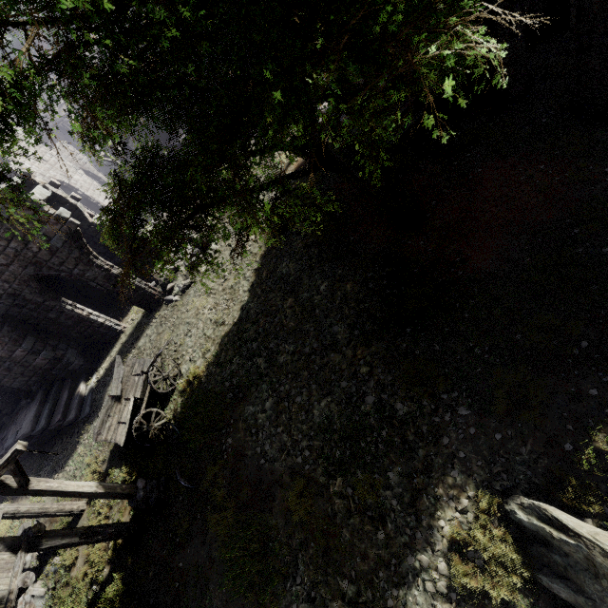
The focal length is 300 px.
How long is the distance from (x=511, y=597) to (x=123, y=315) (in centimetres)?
1764

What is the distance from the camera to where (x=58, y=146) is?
89.0 feet

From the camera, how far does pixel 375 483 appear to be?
6.24 m

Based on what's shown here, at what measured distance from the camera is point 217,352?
36.1 feet

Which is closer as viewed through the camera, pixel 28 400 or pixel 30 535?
pixel 30 535

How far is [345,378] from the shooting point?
7.84 metres

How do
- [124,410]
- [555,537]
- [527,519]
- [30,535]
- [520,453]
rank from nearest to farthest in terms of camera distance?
[555,537], [527,519], [520,453], [30,535], [124,410]

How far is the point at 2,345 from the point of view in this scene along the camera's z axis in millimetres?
12805

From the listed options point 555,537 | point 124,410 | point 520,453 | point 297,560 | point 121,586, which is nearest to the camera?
point 555,537

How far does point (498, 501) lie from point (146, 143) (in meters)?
10.4

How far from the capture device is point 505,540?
4875mm

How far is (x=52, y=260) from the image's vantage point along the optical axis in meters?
12.1

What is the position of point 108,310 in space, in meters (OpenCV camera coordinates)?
(-11.25, 0.36, 17.52)

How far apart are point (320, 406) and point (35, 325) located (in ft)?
46.3

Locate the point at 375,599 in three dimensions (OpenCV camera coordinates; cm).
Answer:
(128, 530, 544)

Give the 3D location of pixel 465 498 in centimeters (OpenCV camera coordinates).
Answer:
(287, 346, 542)

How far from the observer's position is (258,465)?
807 cm

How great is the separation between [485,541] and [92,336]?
17.0 m

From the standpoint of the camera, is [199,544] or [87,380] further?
[87,380]

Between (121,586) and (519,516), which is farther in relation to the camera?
(121,586)

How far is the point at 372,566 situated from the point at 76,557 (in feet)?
34.9

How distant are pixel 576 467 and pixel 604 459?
0.41 m

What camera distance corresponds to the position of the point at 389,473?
6.25 m
